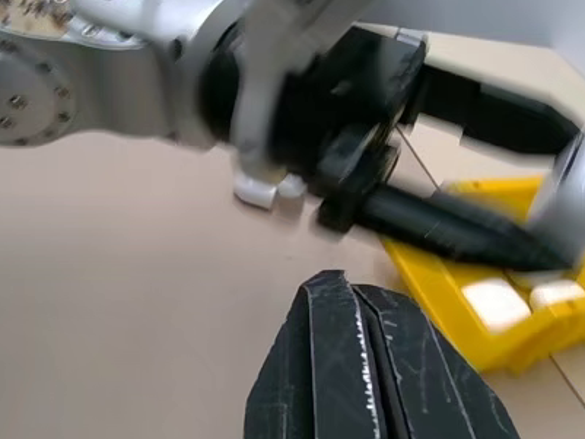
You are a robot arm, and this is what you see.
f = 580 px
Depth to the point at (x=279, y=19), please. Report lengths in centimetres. 18 centimetres.
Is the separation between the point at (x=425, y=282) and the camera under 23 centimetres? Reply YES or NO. NO.
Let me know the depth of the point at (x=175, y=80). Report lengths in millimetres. 217 millimetres.
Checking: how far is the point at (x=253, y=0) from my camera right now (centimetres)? 18 centimetres.
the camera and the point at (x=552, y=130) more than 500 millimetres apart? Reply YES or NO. NO.
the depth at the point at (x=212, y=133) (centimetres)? 23 centimetres.
